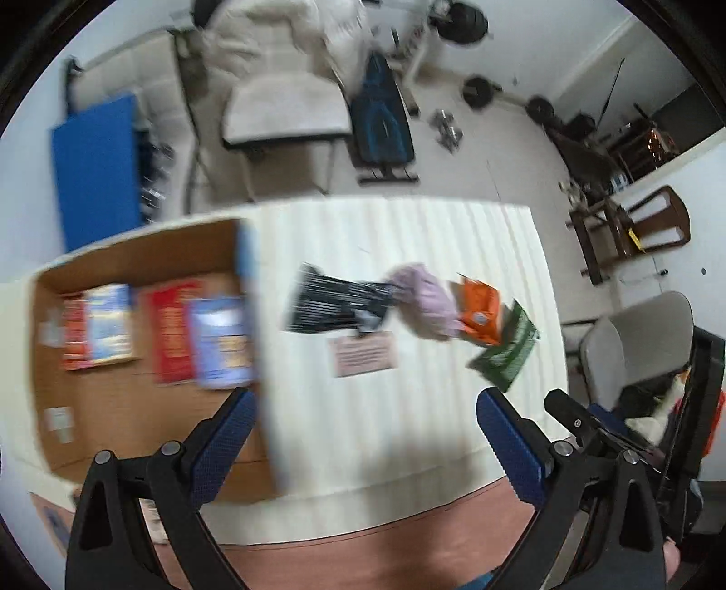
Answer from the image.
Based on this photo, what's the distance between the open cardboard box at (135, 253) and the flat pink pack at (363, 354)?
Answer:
29 cm
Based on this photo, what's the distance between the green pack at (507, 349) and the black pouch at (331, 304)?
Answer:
25 cm
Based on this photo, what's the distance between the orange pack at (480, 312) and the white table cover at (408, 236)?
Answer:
14 cm
